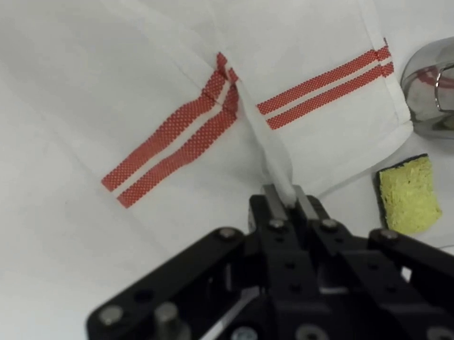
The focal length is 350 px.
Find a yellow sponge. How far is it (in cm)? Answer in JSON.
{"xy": [410, 195], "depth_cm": 31.9}
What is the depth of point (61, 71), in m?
0.24
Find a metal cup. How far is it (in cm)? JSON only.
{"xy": [432, 92], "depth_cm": 29.0}
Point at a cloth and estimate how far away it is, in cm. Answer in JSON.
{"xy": [325, 156], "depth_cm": 30.3}
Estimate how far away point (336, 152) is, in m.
0.30
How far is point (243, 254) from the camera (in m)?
0.12
